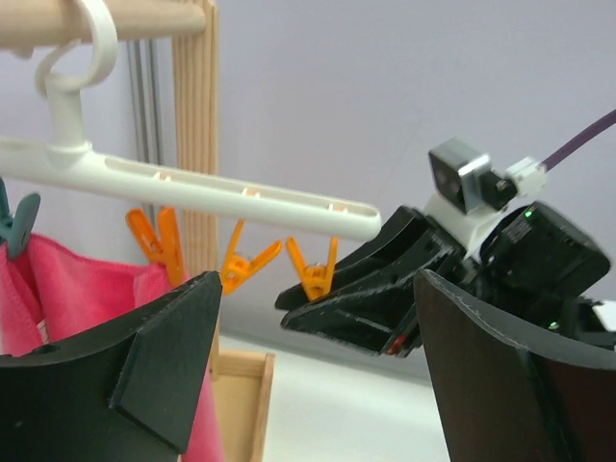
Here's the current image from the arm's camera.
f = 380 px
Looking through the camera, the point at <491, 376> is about 8 cm away.
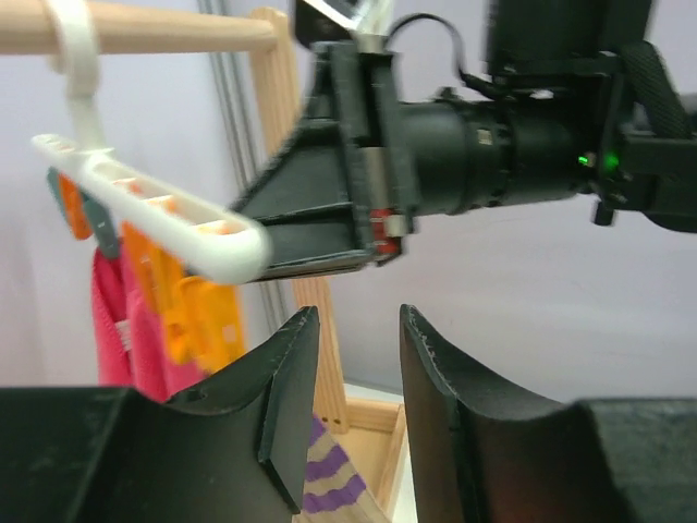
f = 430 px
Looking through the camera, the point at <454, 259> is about 65 cm away.
